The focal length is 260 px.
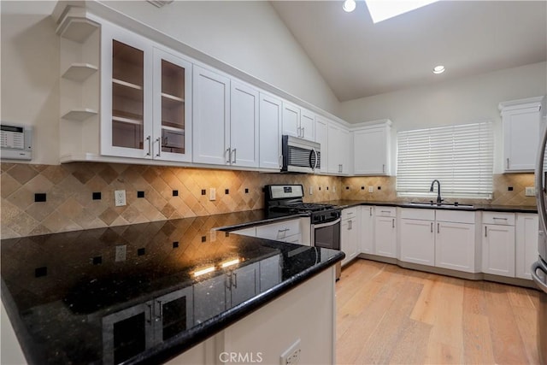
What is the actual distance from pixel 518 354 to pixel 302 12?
13.2 feet

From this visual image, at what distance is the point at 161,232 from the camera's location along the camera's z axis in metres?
1.71

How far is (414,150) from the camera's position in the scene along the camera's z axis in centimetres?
421

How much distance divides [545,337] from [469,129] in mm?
3011

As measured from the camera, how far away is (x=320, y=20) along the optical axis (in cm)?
345

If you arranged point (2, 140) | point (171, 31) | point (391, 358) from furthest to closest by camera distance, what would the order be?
point (171, 31)
point (391, 358)
point (2, 140)

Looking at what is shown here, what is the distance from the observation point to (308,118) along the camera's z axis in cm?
349

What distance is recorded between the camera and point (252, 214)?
8.86 feet

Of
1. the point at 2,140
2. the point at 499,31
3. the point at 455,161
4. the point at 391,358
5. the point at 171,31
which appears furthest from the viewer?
the point at 455,161

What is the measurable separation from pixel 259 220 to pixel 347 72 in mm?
3171

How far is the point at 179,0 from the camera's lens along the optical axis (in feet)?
7.63

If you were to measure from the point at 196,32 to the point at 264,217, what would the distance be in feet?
6.16

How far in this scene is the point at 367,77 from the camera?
4.21 meters

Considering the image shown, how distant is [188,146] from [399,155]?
3.62 m

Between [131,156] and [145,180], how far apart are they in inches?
16.2

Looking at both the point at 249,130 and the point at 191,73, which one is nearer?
the point at 191,73

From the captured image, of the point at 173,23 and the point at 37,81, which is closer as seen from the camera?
the point at 37,81

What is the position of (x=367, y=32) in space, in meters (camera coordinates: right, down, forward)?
(1.25, -1.99, 3.44)

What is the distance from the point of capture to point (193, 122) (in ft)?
6.77

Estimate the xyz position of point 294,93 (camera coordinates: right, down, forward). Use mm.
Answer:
(305, -1296, 3770)

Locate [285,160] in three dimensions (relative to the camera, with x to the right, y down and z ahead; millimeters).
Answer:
(144, -258, 2998)

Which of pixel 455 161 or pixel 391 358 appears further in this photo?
pixel 455 161

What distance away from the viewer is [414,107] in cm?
420
